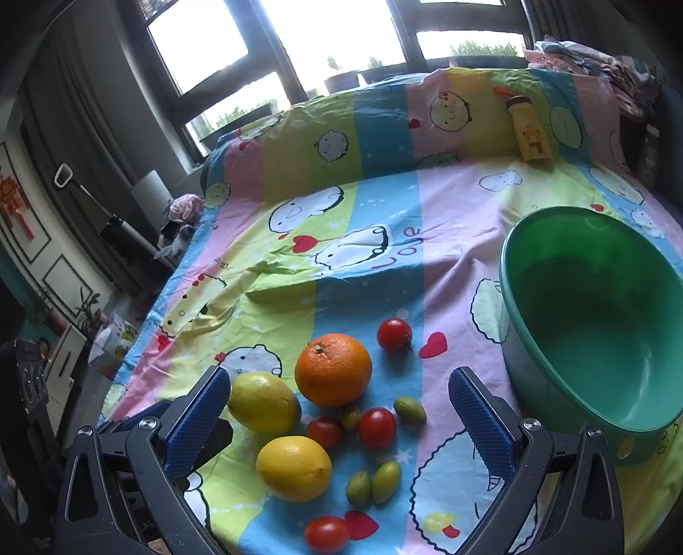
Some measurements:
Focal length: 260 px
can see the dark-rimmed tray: no
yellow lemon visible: yes
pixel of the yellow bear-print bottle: [529, 135]
